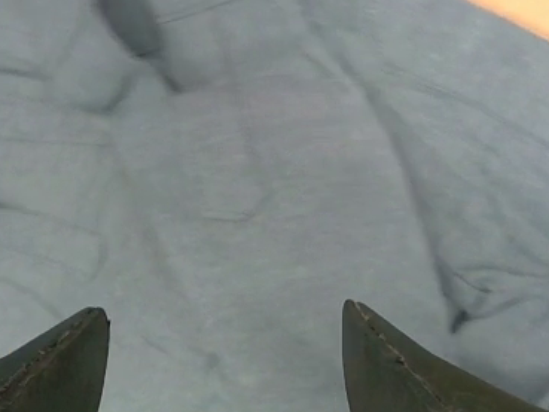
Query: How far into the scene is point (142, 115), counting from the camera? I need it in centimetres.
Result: 26.7
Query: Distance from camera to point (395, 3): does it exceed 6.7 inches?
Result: yep
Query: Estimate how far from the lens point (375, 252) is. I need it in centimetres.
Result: 24.4
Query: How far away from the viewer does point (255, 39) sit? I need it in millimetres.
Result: 250
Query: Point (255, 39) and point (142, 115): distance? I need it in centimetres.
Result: 6.1
